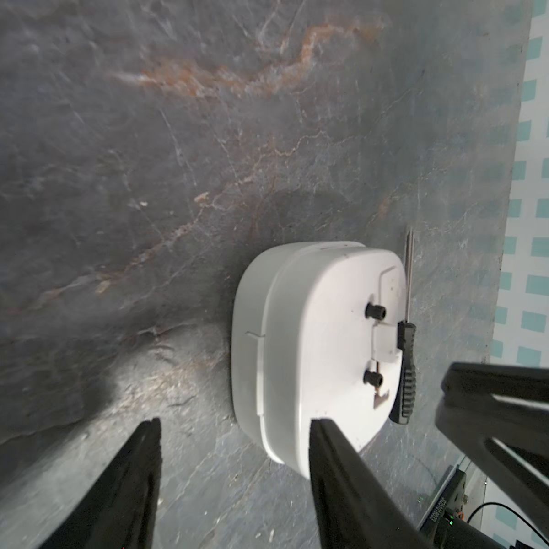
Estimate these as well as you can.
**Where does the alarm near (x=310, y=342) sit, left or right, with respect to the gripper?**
Right, as far as I can tell.

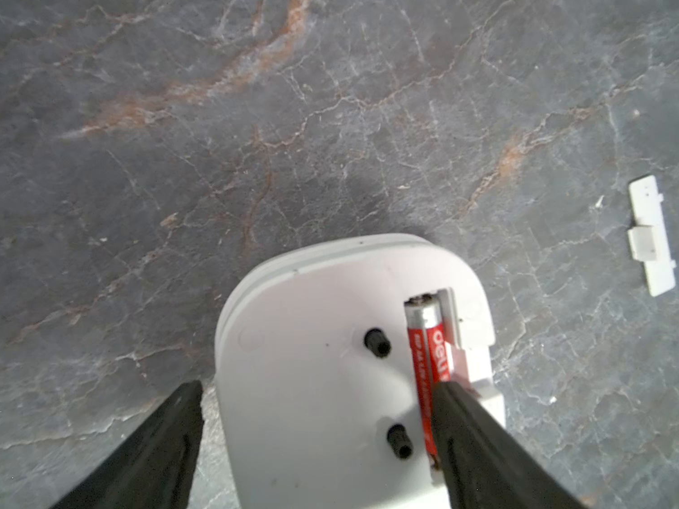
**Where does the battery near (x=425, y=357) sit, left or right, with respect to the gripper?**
Right, as far as I can tell.

